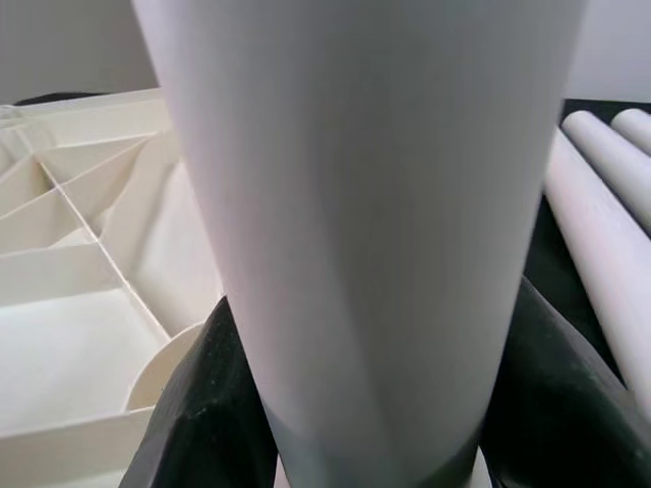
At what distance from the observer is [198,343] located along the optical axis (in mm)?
68

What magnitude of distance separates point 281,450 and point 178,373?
21 mm

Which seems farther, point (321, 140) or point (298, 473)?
point (298, 473)

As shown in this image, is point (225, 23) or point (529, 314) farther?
point (529, 314)

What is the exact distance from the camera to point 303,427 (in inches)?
2.25

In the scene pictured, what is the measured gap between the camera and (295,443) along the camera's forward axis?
0.198ft

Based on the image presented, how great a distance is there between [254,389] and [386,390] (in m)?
0.021

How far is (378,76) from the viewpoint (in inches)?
1.50

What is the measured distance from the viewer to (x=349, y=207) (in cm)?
4.4

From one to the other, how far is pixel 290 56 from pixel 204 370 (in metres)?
0.046

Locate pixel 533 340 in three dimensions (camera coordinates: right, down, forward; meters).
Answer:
(0.031, 0.015, 0.061)

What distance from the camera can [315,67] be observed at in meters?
0.039

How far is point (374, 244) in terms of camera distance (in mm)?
46

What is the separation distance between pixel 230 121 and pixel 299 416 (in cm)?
4.0

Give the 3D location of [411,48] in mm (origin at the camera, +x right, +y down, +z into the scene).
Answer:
(8, -17, 37)

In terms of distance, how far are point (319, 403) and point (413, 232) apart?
2.6 centimetres

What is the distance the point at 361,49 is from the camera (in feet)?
0.122

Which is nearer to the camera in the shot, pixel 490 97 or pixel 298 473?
pixel 490 97

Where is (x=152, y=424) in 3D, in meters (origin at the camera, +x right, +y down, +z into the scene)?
(-0.026, 0.028, 0.061)

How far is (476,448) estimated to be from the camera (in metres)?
0.064
